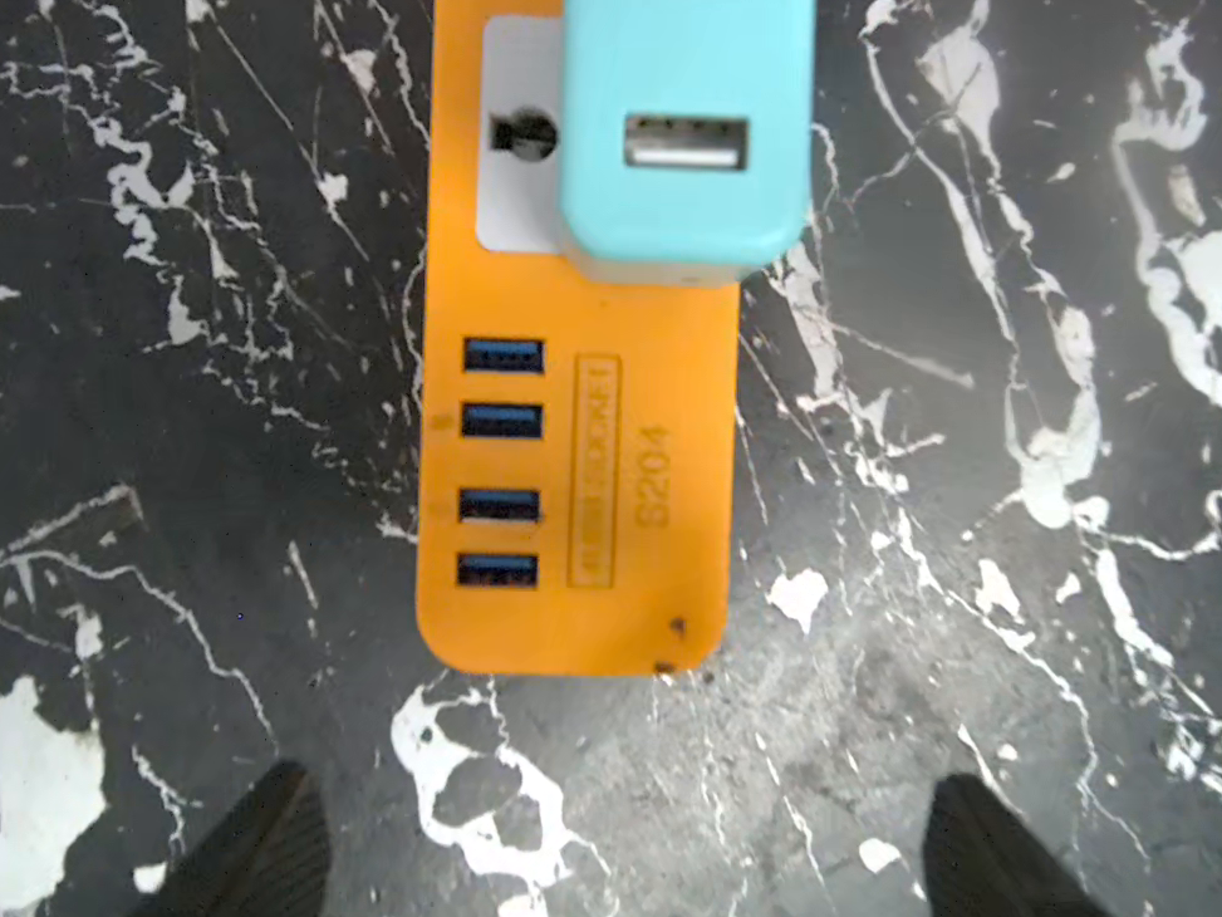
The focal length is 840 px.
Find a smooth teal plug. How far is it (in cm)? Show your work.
Pixel: (690, 16)
Edges: (563, 56), (813, 64)
Size in the image = √((813 − 563)² + (64 − 56)²) = 250 px
True size ≈ 2.4 cm
Distance = focal length × true size / size in the image = 840 × 2.4 / 250 = 8.1 cm
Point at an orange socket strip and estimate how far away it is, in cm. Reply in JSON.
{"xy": [580, 382], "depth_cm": 12.6}
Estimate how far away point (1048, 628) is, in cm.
16.5
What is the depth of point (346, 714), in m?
0.156
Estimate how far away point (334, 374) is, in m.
0.154
